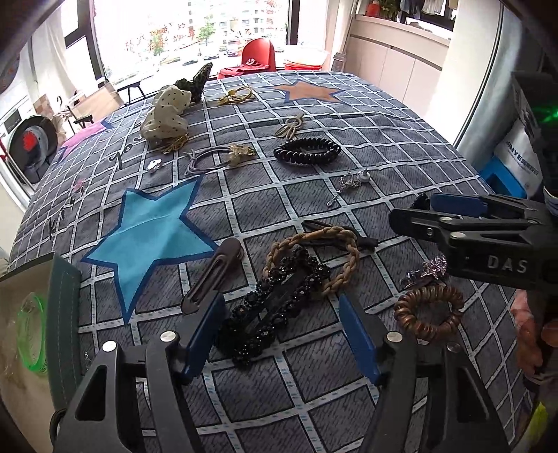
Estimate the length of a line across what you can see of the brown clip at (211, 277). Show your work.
Real size: about 1.4 cm
Edge pixels: (203, 270), (221, 285)
Size in pixels = sqrt((221 - 203)^2 + (285 - 270)^2) = 23 px
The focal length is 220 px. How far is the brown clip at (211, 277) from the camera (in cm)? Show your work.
Distance = focal length * real size / size in pixels = 220 * 1.4 / 23 = 13.4 cm
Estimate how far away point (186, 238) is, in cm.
14.5
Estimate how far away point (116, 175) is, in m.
0.186
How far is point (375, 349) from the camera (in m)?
0.064
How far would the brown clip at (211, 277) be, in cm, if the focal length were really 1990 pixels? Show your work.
Distance = focal length * real size / size in pixels = 1990 * 1.4 / 23 = 121.1 cm
